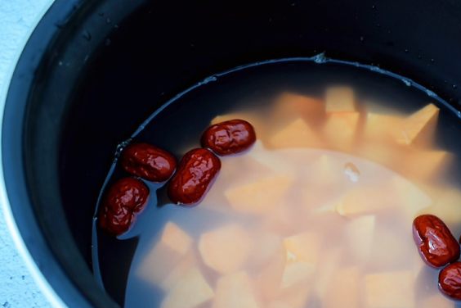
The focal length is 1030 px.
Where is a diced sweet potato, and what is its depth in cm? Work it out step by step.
Location: (258, 194)
Edge pixels: (229, 203), (291, 183)
Span in the image = √((291 - 229)² + (203 - 183)²) = 65 px
Real span ≈ 3.1 cm
Distance from the camera = focal length × real span / span in the image = 1030 × 3.1 / 65 = 49.1 cm
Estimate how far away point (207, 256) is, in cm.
47.8
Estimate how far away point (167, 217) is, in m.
0.486
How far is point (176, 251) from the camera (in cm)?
47.8
